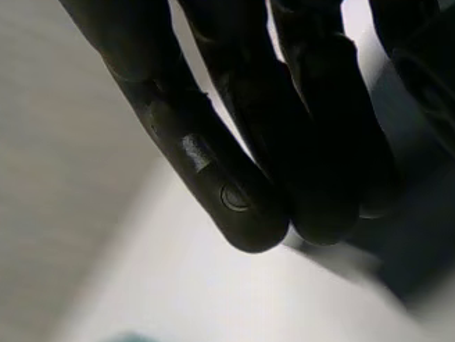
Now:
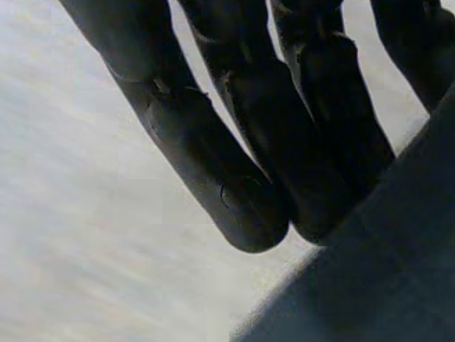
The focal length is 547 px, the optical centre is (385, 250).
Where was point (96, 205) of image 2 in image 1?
out of view
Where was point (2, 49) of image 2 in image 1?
out of view
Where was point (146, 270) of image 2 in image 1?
out of view
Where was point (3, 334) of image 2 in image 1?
out of view
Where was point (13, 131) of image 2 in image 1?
out of view
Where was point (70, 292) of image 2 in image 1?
out of view
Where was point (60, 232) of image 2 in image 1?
out of view
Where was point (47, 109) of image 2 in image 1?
out of view
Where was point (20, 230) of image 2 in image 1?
out of view
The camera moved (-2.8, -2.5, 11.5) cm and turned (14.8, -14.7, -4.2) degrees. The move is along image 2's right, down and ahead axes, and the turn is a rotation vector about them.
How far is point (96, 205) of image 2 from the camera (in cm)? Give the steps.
In image 1: out of view, so can't triangulate
Depth by eye ≈ 54.8 cm
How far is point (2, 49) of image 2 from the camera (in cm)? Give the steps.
In image 1: out of view, so can't triangulate
Depth by eye ≈ 51.1 cm
